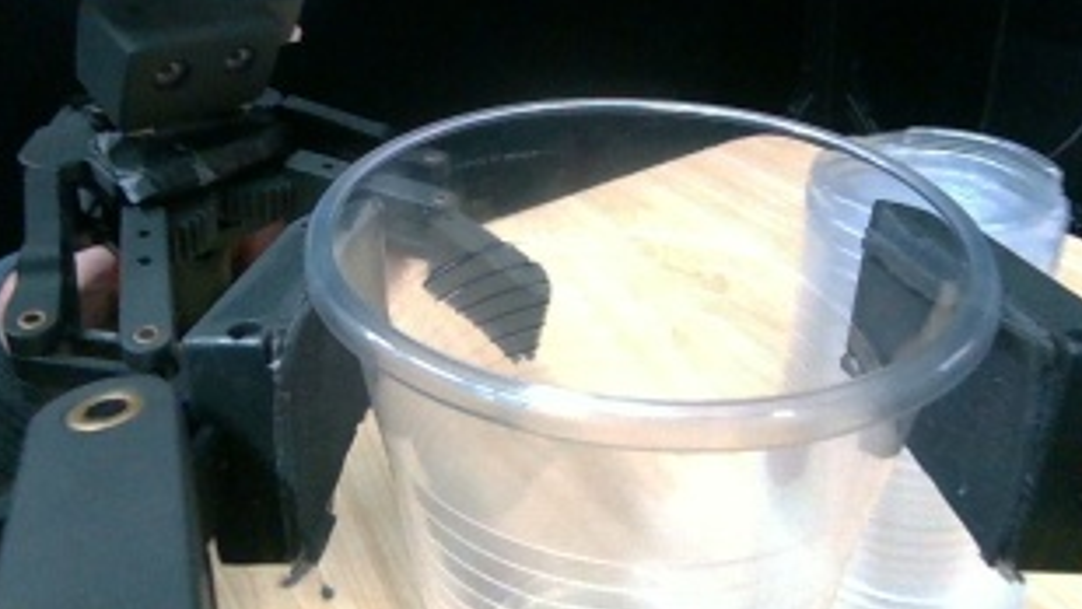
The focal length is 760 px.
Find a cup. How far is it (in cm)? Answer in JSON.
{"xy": [558, 274], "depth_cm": 12.7}
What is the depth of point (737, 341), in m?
0.123
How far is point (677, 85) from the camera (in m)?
1.205
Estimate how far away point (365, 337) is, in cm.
6.3
